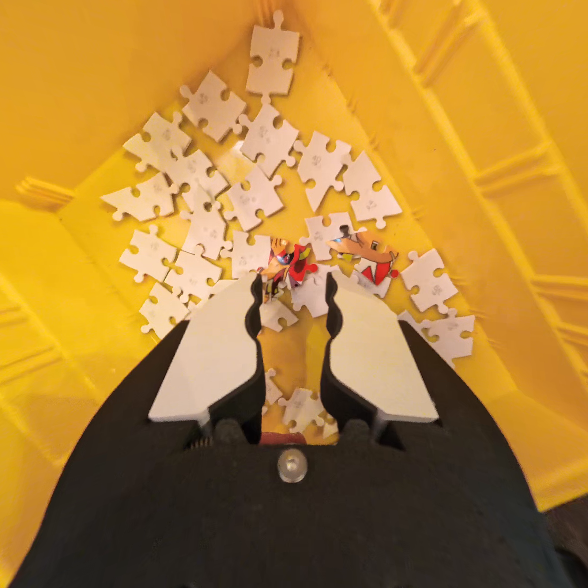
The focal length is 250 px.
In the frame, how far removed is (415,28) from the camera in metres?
0.080

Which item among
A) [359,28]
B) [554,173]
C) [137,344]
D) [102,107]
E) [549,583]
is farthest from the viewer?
[137,344]

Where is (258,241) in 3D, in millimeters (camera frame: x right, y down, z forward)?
(-21, -32, 150)

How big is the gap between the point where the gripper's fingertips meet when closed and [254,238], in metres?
0.036

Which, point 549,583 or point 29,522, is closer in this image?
point 549,583

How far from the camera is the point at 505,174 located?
8.4 cm

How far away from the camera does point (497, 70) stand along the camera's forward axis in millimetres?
68

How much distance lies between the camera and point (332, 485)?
4.6 cm

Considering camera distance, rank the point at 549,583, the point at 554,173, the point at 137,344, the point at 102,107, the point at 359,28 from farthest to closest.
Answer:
1. the point at 137,344
2. the point at 102,107
3. the point at 359,28
4. the point at 554,173
5. the point at 549,583

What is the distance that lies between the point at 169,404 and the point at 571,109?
0.404ft

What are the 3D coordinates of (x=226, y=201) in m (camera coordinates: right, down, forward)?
(-0.041, -0.057, 0.151)

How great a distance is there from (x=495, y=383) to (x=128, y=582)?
197 mm

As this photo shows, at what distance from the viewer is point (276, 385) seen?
6.65 inches

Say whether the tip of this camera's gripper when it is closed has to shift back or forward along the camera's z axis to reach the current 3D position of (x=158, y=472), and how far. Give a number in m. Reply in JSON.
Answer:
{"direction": "back", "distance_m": 0.095}

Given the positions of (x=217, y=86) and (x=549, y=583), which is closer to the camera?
(x=549, y=583)

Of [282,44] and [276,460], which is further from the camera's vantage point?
[282,44]

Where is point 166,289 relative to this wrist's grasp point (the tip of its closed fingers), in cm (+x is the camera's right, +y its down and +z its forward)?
(-8.3, 0.8, 1.7)

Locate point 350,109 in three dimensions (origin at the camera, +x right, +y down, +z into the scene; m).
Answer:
(0.031, -0.102, 0.136)

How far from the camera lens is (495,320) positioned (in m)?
0.136

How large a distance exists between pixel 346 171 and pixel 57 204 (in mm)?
177

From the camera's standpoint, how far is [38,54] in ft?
0.307

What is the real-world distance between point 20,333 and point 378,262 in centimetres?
18.0

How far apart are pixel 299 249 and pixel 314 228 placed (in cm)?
1.5

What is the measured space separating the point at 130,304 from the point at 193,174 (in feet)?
0.307

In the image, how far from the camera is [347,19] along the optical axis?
0.101 metres

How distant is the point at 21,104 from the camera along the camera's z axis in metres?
0.104

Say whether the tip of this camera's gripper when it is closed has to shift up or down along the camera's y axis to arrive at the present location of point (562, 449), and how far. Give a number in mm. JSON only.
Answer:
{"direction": "down", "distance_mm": 87}
